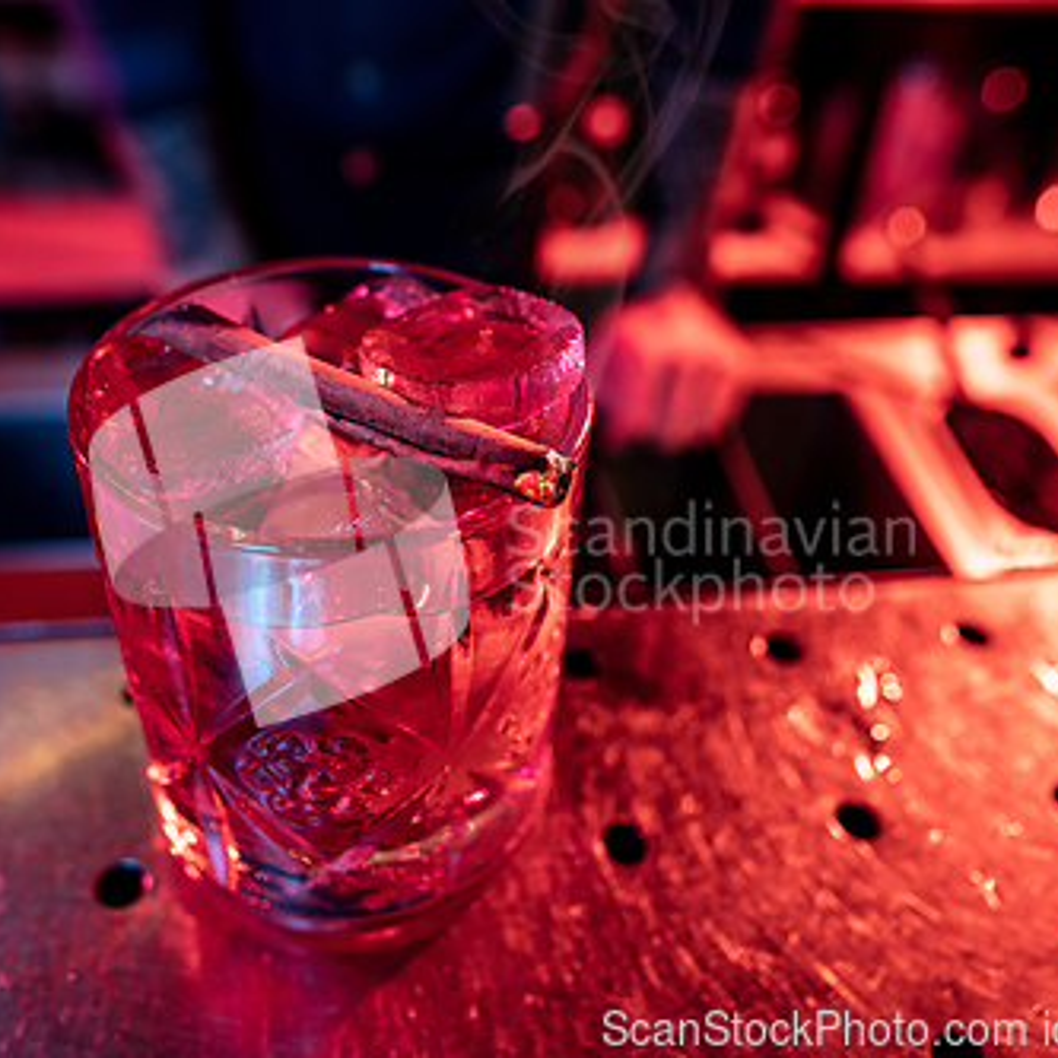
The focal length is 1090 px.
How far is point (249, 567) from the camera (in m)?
0.159
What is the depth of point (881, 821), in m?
0.223
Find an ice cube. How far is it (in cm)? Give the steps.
Location: (478, 354)
Opposite edges: (363, 351), (586, 360)
Span in the image = √((586 − 363)² + (360 − 351)²) = 223 px
Actual span ≈ 3.8 cm
Depth = focal length × actual span / span in the image = 1090 × 3.8 / 223 = 18.6 cm
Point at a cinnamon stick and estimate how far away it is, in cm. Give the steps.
Location: (376, 408)
Opposite edges: (150, 319), (567, 490)
Span in the image = √((567 − 150)² + (490 − 319)²) = 451 px
Actual span ≈ 6.8 cm
Depth = focal length × actual span / span in the image = 1090 × 6.8 / 451 = 16.4 cm
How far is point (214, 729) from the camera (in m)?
0.190
